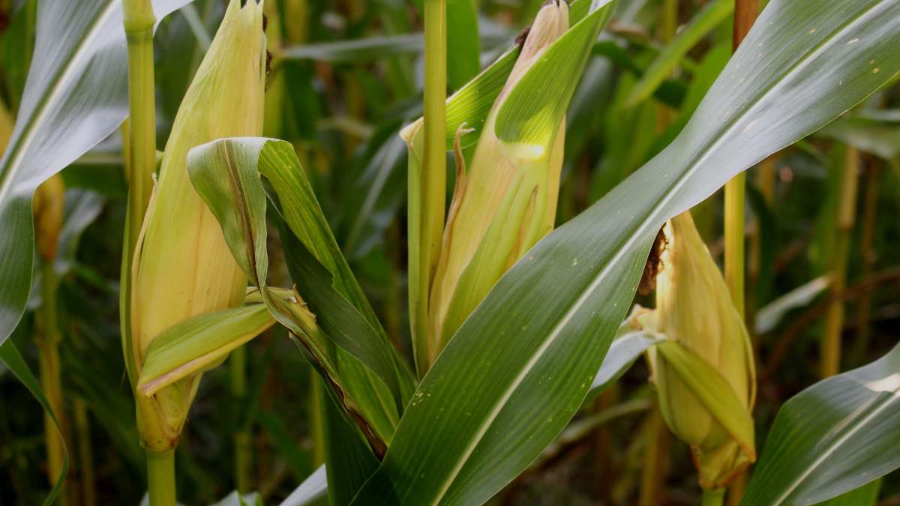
<question>Would the husk at (708,339) go between two walls 3.8 centimetres apart?</question>
<answer>No.</answer>
<question>Depth-wise, which is further back, the thin stem at (841,264) or the overlapping leaf at (318,278)?</question>
<answer>The thin stem.</answer>
<question>How long is the husk at (708,339) at its longest point? (Unit: cm) A rough figure will do. Say it as you would aloud.</question>
<answer>Eighteen centimetres.</answer>
<question>Jaw opening for the overlapping leaf at (318,278)? (Unit: cm) A rough figure will do. Say it as you would aloud.</question>
<answer>Five centimetres.</answer>
